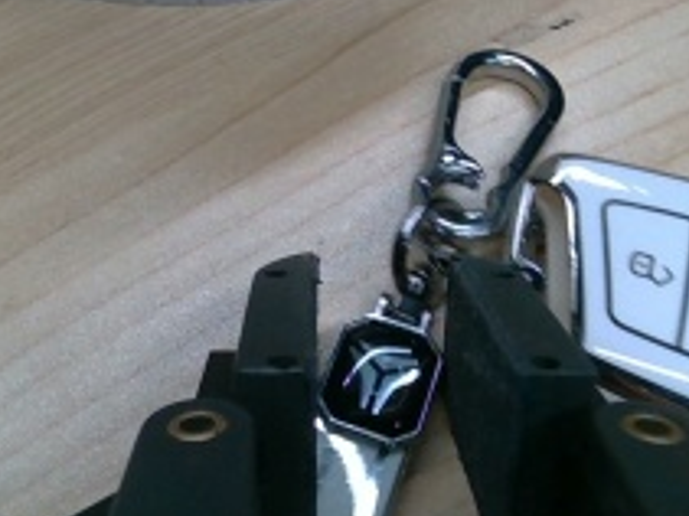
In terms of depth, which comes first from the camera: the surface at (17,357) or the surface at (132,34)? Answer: The surface at (17,357).
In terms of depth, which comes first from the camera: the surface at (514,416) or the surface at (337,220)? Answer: The surface at (514,416).
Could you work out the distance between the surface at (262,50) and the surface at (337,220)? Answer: Around 40 mm.
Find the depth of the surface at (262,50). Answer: Around 139 mm.
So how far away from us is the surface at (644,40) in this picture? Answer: Around 145 mm.
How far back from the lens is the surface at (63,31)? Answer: Around 139 mm.
